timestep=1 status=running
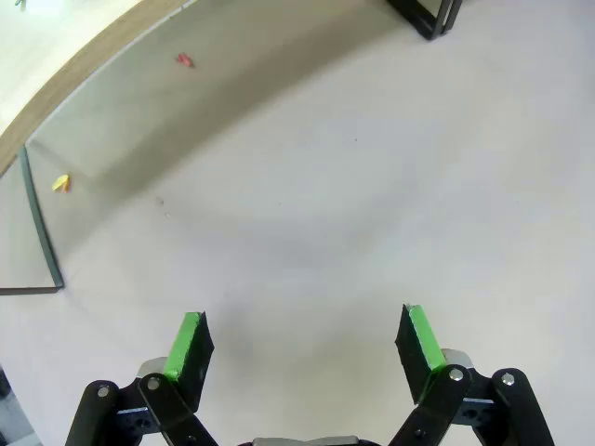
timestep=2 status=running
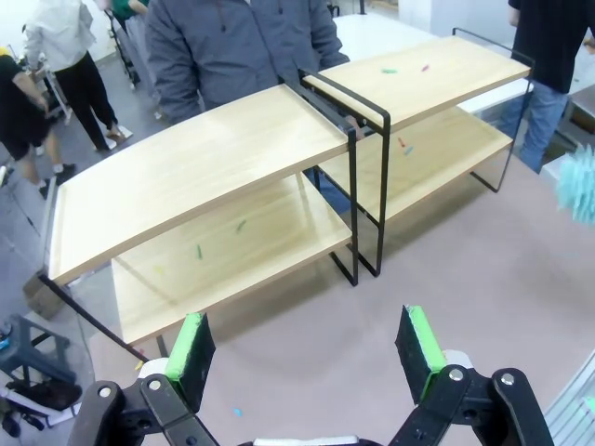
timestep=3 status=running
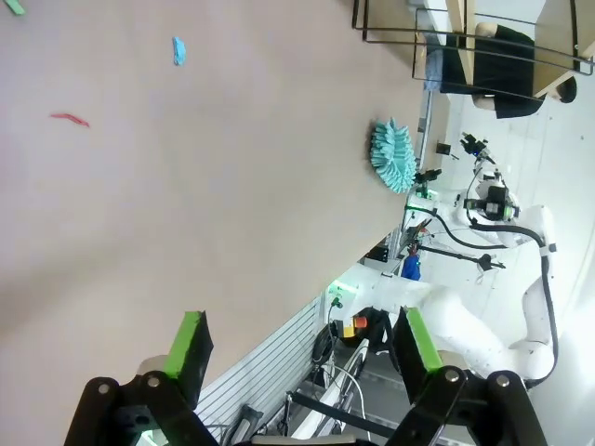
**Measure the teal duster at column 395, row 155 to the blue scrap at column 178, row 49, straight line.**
around 52.2 cm

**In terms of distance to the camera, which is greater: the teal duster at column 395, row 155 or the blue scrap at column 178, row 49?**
the teal duster

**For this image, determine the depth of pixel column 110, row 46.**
around 16.1 cm

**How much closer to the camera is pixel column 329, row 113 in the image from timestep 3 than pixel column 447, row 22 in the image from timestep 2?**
111.6 cm

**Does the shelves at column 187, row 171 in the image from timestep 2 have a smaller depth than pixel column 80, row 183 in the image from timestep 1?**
no

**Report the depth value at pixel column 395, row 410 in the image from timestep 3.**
around 231.9 cm

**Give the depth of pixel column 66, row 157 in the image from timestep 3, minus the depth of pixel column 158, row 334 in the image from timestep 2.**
-31.0 cm

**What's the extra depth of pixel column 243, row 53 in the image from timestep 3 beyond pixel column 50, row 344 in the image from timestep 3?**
around 9.6 cm

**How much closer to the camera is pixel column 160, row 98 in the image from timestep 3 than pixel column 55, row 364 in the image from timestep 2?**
99.9 cm

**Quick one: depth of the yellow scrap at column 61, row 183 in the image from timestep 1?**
around 27.9 cm

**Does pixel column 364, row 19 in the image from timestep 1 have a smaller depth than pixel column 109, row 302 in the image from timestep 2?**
yes

